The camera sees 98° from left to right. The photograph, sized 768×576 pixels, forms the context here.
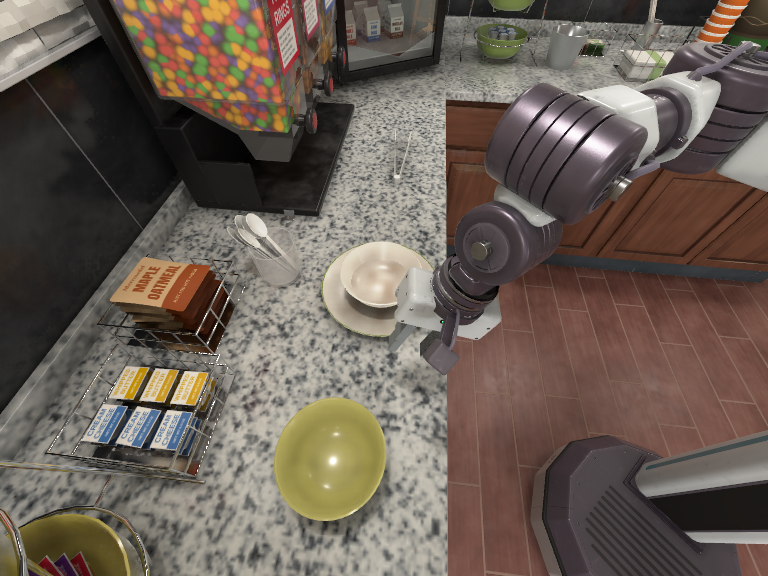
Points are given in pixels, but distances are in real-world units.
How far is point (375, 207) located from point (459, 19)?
1302mm

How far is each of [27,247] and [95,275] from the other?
0.117m

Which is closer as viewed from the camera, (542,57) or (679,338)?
(542,57)

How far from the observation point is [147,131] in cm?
68.3

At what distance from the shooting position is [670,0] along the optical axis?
4.611 ft

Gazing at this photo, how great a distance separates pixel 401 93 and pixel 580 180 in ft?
3.784

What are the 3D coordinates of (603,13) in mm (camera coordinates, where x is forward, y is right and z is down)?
(1462, 966, -1209)

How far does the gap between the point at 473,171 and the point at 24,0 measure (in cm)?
134.4

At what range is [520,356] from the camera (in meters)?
1.569

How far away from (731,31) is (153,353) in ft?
6.767

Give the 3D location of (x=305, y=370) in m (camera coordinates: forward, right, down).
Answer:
(0.560, -0.132, 0.139)

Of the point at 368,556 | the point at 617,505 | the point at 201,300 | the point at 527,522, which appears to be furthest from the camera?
the point at 527,522

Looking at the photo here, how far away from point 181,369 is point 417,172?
708mm

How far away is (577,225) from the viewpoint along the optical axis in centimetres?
163.1

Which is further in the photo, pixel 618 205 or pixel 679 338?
pixel 679 338

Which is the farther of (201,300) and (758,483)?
(758,483)

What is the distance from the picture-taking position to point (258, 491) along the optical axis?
0.455 metres

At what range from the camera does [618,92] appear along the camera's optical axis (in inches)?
9.38

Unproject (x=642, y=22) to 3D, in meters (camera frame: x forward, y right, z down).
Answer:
(1.472, 1.146, -1.177)

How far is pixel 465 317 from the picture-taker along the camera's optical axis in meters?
0.343

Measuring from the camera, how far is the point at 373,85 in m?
1.213

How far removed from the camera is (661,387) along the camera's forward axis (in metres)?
1.485

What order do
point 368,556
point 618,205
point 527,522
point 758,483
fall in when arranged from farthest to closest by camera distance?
point 618,205, point 527,522, point 758,483, point 368,556
